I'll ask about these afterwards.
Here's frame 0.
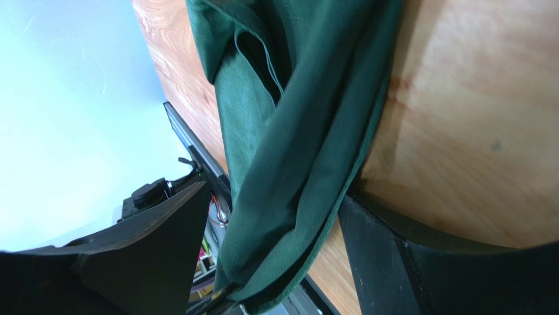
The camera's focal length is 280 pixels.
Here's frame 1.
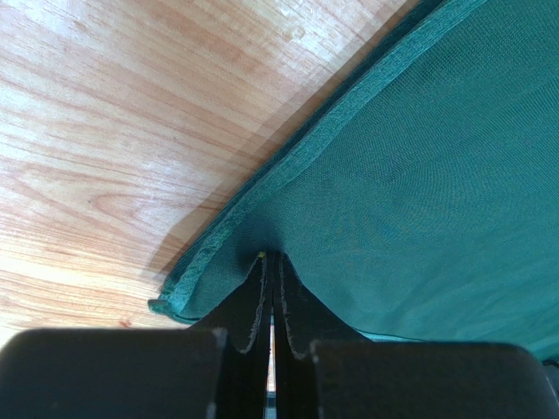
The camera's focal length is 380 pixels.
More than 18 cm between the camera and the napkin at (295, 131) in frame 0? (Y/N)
N

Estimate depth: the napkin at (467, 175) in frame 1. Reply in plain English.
In camera coordinates, the napkin at (467, 175) in frame 1 has a depth of 13.6 cm.

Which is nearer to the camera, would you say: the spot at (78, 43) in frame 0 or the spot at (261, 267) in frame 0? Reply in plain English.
Between the spot at (78, 43) in frame 0 and the spot at (261, 267) in frame 0, the lens is nearest to the spot at (261, 267) in frame 0.

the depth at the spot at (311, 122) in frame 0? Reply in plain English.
The spot at (311, 122) in frame 0 lies at roughly 11.6 cm from the camera.

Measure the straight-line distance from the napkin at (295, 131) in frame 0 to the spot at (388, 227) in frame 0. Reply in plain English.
The actual distance between the napkin at (295, 131) in frame 0 and the spot at (388, 227) in frame 0 is close to 5.2 cm.

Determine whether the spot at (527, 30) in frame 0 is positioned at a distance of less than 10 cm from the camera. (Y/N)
Y

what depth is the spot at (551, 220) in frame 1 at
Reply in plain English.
From where the picture was taken, the spot at (551, 220) in frame 1 is about 17.4 cm away.

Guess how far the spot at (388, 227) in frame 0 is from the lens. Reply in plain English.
As far as I can tell, the spot at (388, 227) in frame 0 is 8.6 cm from the camera.

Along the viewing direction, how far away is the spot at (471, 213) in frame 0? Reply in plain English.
Looking through the camera, the spot at (471, 213) in frame 0 is about 9.0 cm away.

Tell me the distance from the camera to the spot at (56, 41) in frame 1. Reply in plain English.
As far as I can tell, the spot at (56, 41) in frame 1 is 7.6 cm from the camera.

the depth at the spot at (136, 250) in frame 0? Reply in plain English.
The spot at (136, 250) in frame 0 appears at a camera distance of 7.2 cm.

